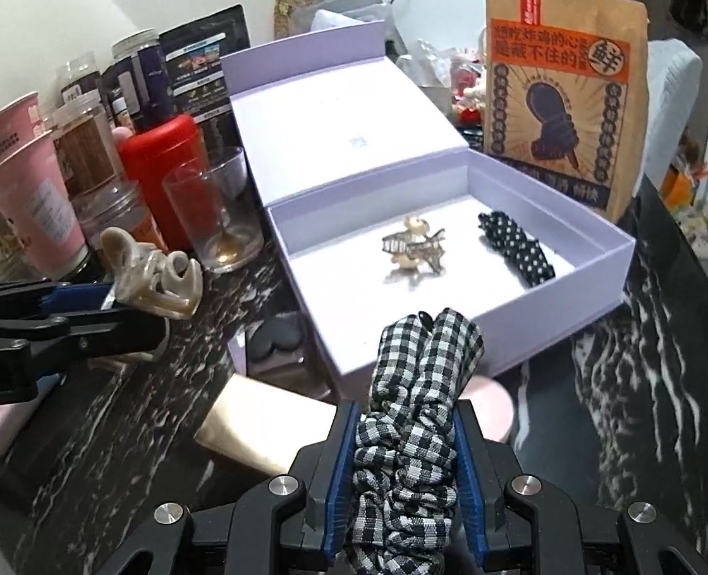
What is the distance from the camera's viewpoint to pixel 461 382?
0.117m

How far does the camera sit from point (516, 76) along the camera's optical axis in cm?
31.2

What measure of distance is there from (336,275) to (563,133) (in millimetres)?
250

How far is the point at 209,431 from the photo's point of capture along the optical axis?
6.89 inches

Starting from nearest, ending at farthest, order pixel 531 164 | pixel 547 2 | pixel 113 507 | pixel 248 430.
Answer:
pixel 248 430 < pixel 113 507 < pixel 547 2 < pixel 531 164

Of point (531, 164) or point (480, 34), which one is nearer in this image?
point (531, 164)

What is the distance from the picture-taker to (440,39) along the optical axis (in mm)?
911

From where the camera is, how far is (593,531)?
57 mm

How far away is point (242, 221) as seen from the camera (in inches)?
14.43

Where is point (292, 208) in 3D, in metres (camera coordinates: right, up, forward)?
(-0.059, 0.074, 0.358)

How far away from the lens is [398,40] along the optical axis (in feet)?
2.069

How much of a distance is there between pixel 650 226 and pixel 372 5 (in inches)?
23.15

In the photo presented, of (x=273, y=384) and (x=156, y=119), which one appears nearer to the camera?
(x=273, y=384)

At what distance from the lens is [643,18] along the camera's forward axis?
19.1cm

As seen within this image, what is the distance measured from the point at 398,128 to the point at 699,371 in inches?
14.41

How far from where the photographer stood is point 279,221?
361 mm

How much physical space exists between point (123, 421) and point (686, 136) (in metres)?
2.505

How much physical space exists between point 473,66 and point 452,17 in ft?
0.883

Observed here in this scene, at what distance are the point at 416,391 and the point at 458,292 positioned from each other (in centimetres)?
19.6

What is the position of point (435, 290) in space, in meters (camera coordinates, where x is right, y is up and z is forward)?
(0.064, -0.003, 0.301)

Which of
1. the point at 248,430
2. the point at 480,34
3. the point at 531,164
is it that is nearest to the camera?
the point at 248,430

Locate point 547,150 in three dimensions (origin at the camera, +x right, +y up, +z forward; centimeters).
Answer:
(18.3, 13.7, 32.7)

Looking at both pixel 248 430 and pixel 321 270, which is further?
pixel 321 270
